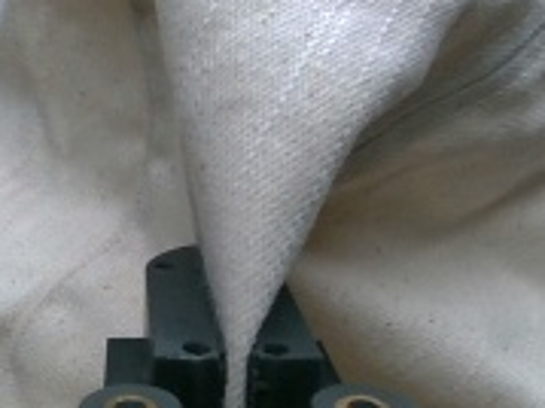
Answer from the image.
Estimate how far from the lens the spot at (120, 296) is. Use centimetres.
Roughly 13.3 centimetres
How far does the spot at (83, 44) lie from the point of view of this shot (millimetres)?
Roughly 156 millimetres
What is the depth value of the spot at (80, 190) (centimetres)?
Roughly 15.2 centimetres
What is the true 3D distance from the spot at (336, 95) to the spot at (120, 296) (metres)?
Roughly 0.064 metres
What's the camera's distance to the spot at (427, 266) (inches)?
Roughly 5.2 inches
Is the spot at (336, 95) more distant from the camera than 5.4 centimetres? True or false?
True
